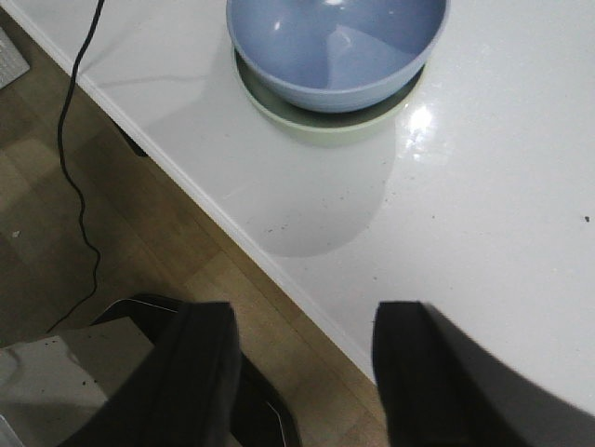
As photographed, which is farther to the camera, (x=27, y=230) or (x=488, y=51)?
(x=27, y=230)

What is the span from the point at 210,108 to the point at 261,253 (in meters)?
0.13

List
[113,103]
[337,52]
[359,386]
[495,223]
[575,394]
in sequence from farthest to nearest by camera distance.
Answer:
[359,386]
[113,103]
[337,52]
[495,223]
[575,394]

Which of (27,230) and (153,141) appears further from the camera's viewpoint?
(27,230)

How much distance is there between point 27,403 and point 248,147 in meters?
0.43

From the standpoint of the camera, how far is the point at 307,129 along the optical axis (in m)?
0.29

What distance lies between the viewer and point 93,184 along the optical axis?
1220 mm

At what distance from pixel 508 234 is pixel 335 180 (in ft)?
0.41

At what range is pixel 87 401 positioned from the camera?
61.0cm

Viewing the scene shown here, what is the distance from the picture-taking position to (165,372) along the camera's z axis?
0.08 metres

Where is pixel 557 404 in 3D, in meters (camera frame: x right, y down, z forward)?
(0.041, 0.030, 0.072)

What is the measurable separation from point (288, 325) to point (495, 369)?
39.96 inches

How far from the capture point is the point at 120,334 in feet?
2.72

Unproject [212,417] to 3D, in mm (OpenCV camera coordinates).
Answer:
(-14, 35, 79)

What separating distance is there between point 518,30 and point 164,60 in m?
0.29

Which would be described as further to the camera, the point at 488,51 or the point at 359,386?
the point at 359,386

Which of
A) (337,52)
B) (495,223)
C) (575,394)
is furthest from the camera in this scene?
(337,52)

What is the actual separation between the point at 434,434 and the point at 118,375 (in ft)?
2.38

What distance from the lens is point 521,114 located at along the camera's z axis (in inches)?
13.88

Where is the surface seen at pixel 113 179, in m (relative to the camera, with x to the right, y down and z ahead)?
(-0.480, -0.089, 1.222)

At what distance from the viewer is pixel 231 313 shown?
0.10 m

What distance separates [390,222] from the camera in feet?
1.08

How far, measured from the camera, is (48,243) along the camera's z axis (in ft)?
3.84
